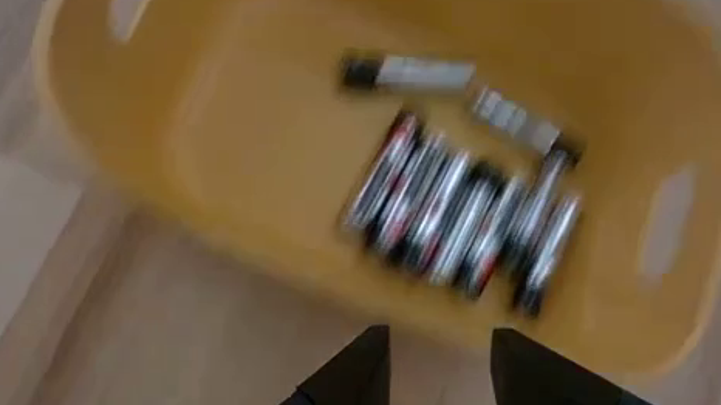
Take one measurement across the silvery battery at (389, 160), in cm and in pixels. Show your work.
Physical size ≈ 4.5 cm
Opposite edges: (353, 231), (414, 113)
Size in pixels = √((414 − 353)² + (231 − 113)²) = 133 px
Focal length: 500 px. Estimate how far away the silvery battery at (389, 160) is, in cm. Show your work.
Depth = focal length × physical size ÷ size in pixels = 500 × 4.5 ÷ 133 = 16.9 cm
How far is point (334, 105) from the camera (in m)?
0.17
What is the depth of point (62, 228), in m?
0.14
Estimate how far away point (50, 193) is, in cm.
14.0
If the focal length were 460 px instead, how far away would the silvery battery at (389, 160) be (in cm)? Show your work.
Depth = focal length × physical size ÷ size in pixels = 460 × 4.5 ÷ 133 = 15.6 cm
